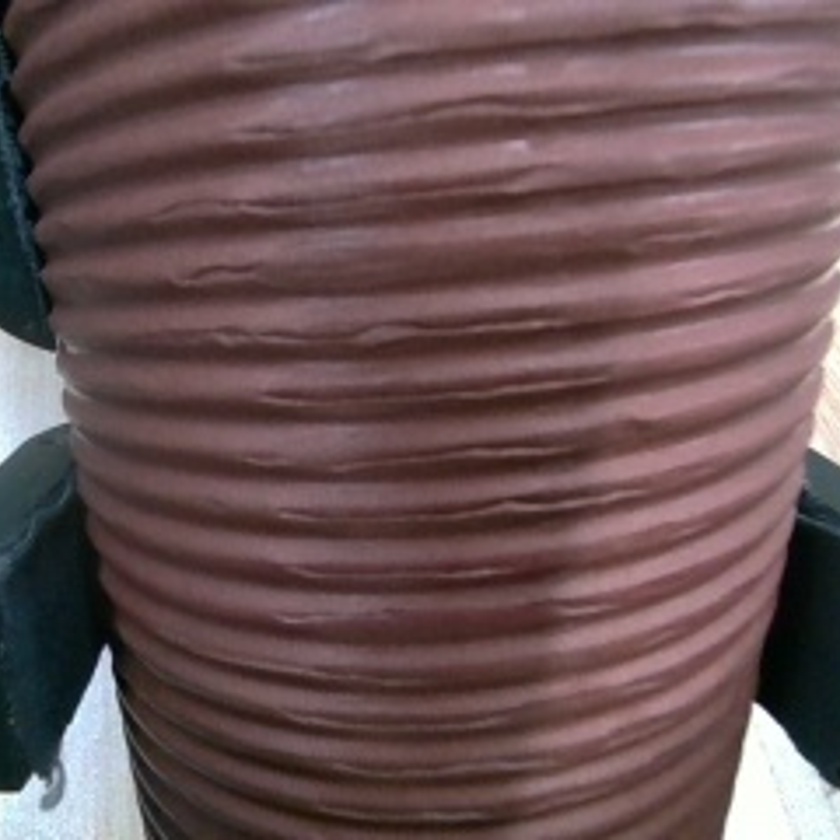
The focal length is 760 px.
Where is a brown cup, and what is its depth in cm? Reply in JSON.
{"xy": [446, 232], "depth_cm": 4.8}
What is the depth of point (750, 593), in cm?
6.4
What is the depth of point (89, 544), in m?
0.077
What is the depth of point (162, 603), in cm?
6.5
